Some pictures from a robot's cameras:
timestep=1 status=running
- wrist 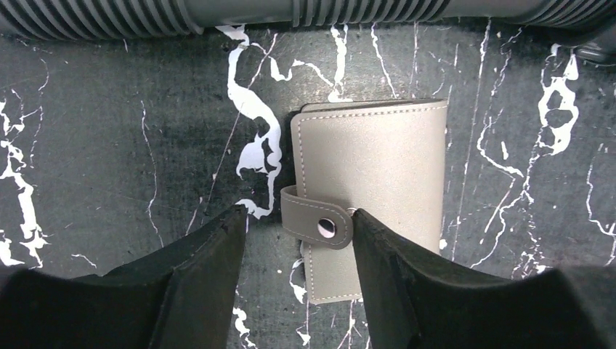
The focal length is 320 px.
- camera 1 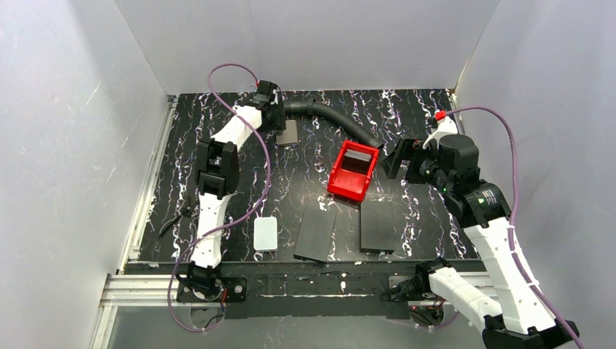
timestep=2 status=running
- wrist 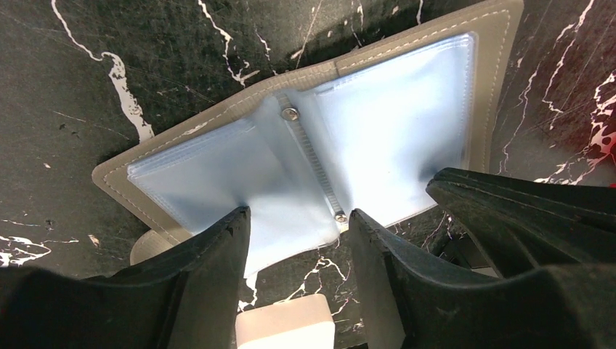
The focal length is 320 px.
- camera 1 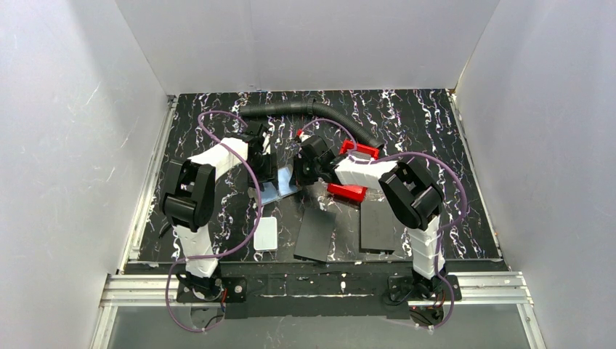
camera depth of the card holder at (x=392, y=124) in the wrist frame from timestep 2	131 mm
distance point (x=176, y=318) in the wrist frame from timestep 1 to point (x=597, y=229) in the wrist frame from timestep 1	256 mm
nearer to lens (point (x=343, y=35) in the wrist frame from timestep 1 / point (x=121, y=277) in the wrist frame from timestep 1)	point (x=121, y=277) in the wrist frame from timestep 1
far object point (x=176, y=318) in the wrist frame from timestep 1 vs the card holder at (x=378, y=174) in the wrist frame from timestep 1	the card holder at (x=378, y=174) in the wrist frame from timestep 1
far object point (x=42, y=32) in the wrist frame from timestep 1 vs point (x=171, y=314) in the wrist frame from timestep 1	point (x=42, y=32) in the wrist frame from timestep 1
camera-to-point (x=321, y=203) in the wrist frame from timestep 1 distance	140 mm
